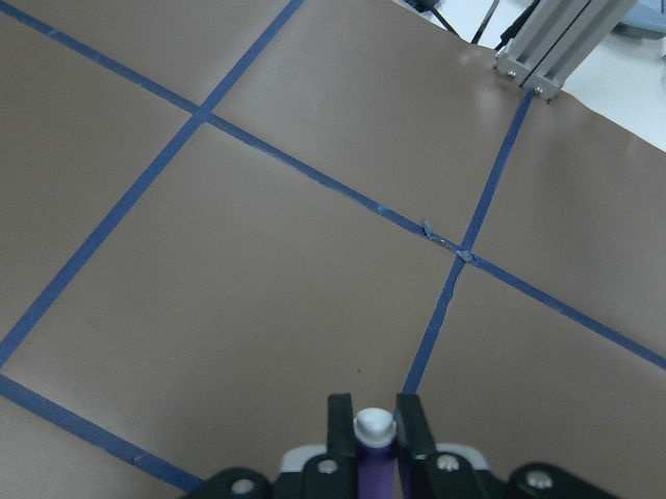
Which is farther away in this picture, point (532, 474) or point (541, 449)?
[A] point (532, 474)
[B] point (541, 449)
B
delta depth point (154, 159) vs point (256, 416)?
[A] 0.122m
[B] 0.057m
B
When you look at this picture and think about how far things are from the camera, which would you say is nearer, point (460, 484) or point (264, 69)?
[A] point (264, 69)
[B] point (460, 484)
B
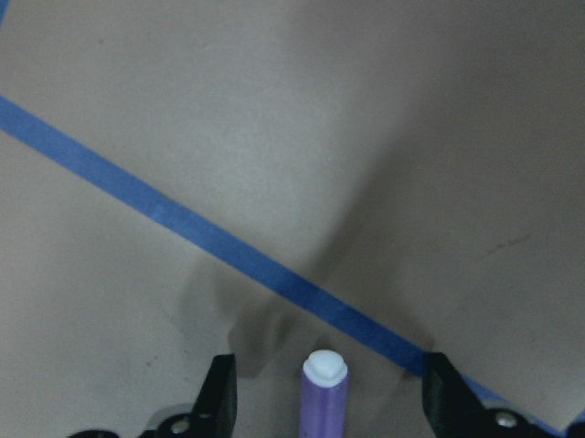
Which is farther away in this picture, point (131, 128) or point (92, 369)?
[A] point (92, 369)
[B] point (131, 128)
A
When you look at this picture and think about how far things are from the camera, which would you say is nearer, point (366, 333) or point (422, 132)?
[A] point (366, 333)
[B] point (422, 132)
B
